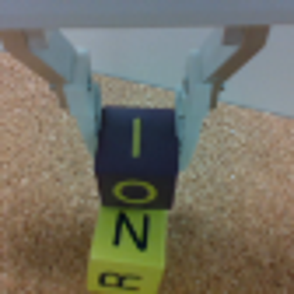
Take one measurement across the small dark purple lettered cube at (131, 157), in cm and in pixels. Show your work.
Physical size ≈ 3.7 cm
Edges: (96, 157), (176, 157)
Size in the image = 176 − 96 = 80 px
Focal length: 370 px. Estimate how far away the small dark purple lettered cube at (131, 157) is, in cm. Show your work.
Depth = focal length × physical size / size in the image = 370 × 3.7 / 80 = 17.1 cm
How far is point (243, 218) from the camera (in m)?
0.231
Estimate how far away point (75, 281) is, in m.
0.188
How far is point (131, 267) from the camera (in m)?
0.166
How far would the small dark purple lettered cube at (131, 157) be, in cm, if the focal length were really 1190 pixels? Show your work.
Depth = focal length × physical size / size in the image = 1190 × 3.7 / 80 = 55.0 cm
